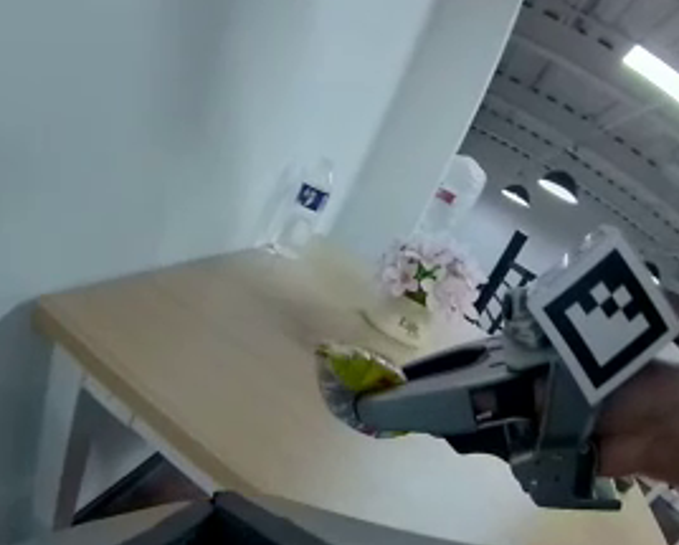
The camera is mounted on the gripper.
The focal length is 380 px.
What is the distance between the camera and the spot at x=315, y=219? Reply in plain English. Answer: Looking through the camera, the spot at x=315, y=219 is about 80.5 cm away.
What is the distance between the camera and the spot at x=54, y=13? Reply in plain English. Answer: Looking through the camera, the spot at x=54, y=13 is about 19.8 cm away.
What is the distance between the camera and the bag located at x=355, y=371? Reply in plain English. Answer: Looking through the camera, the bag located at x=355, y=371 is about 25.0 cm away.
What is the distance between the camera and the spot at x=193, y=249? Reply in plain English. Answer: Looking through the camera, the spot at x=193, y=249 is about 55.5 cm away.
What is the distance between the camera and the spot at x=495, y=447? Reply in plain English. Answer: Looking through the camera, the spot at x=495, y=447 is about 24.2 cm away.
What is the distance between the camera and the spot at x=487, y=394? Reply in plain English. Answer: Looking through the camera, the spot at x=487, y=394 is about 22.1 cm away.
